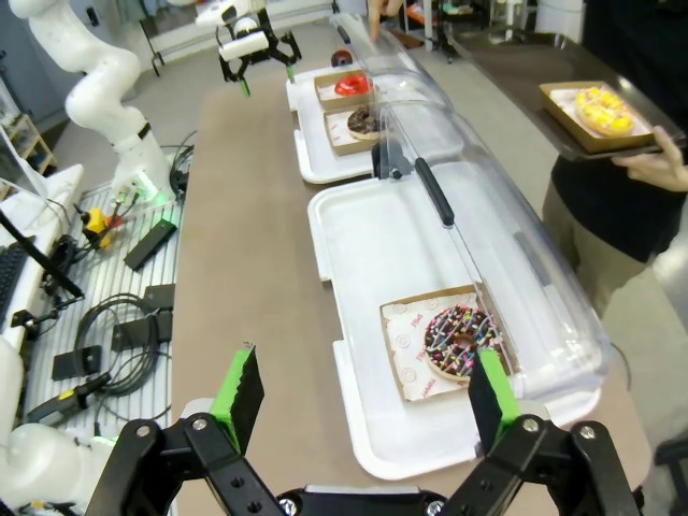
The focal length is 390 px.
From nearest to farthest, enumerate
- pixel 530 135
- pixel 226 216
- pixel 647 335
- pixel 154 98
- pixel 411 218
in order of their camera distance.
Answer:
pixel 411 218 → pixel 226 216 → pixel 647 335 → pixel 530 135 → pixel 154 98

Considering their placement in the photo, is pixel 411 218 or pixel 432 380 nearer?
pixel 432 380

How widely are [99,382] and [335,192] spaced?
0.58m

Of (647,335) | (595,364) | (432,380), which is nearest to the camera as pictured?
(595,364)

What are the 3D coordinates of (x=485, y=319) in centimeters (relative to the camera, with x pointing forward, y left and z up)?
(45.0, -16.9, -6.5)

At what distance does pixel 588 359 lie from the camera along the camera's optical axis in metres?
0.29

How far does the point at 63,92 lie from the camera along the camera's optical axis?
2681mm

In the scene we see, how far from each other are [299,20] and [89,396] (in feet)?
11.56

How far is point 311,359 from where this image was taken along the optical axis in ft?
1.63

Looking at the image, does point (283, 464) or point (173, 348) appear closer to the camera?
point (283, 464)

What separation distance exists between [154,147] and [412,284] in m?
0.80

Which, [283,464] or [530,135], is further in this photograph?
[530,135]

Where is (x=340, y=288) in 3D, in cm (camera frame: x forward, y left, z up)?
(54.5, 0.7, -3.2)

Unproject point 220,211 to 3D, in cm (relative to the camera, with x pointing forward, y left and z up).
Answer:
(69.5, 22.9, 10.0)

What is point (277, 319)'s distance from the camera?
541mm

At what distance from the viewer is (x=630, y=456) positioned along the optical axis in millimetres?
345

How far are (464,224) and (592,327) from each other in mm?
159

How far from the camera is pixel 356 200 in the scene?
0.64 meters

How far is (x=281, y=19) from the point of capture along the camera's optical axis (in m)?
3.06

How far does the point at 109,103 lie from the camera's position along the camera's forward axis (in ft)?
2.38

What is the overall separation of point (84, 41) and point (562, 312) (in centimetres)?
98.2

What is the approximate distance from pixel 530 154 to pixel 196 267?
191.4 centimetres

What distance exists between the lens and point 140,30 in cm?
269.4
